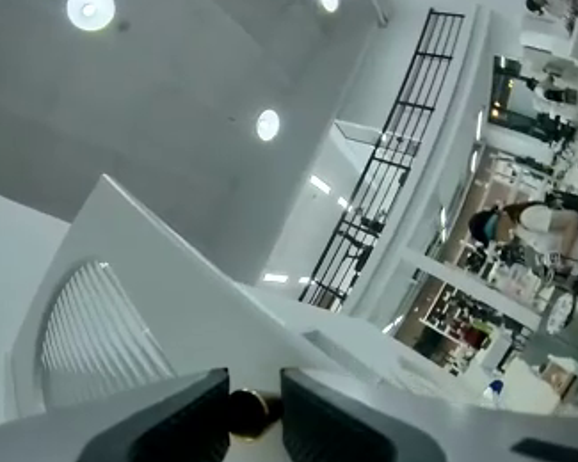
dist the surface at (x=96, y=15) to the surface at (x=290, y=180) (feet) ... 17
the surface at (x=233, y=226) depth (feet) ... 20
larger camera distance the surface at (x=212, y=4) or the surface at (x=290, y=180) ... surface at (x=290, y=180)
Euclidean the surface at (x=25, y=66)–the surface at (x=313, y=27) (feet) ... 18
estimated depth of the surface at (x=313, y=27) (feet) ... 17
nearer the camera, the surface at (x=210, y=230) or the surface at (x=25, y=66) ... surface at (x=25, y=66)
